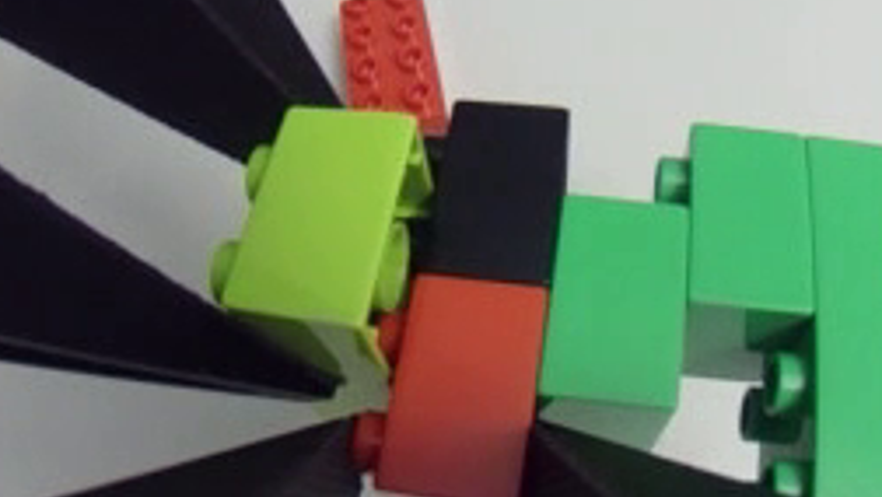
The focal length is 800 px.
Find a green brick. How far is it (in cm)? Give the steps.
Pixel: (624, 236)
Edges: (551, 295), (683, 307)
Span in the image = sqrt((683 - 551)^2 + (307 - 295)^2) = 133 px
True span ≈ 1.8 cm
Depth = focal length * true span / span in the image = 800 * 1.8 / 133 = 10.8 cm
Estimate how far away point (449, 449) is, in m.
0.10
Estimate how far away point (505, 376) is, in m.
0.10
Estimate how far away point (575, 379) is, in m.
0.10
